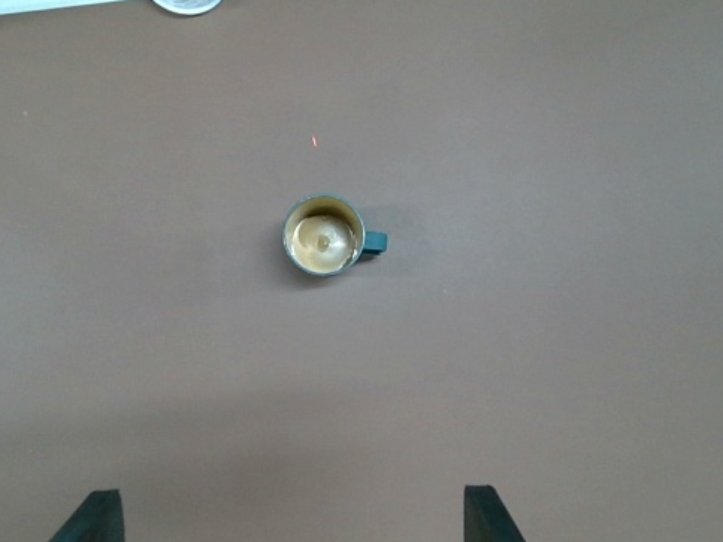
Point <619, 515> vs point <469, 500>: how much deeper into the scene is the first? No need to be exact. 53 cm
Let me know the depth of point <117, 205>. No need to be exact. 67 cm
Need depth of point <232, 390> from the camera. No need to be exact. 66 cm
